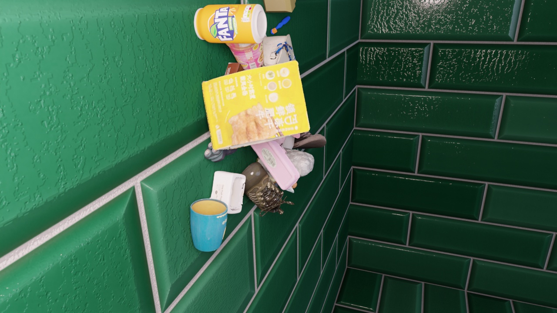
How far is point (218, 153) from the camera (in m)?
0.981
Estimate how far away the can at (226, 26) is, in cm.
85.5
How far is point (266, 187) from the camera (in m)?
1.115
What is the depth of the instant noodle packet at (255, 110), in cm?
90.5
